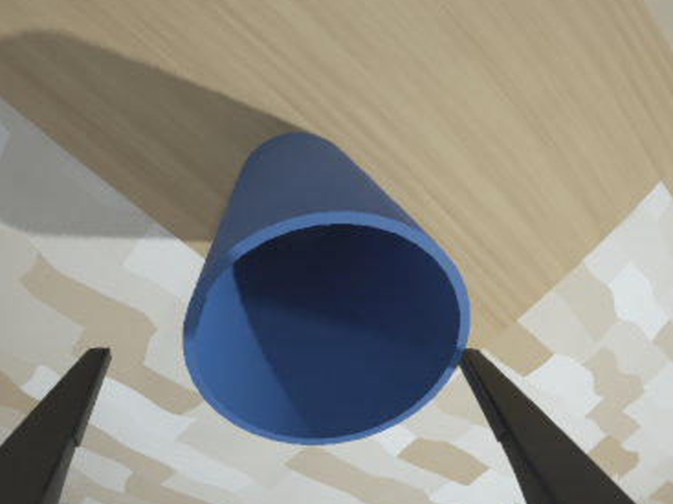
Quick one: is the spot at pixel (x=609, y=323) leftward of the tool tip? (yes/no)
no
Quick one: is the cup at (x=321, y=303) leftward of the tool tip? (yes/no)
no
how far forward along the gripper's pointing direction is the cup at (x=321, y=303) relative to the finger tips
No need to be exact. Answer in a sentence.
The along-axis distance from the fingertips to the cup at (x=321, y=303) works out to 59 mm.
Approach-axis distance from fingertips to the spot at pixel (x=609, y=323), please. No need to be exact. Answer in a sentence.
The axial distance from the jaws to the spot at pixel (x=609, y=323) is 113 mm.
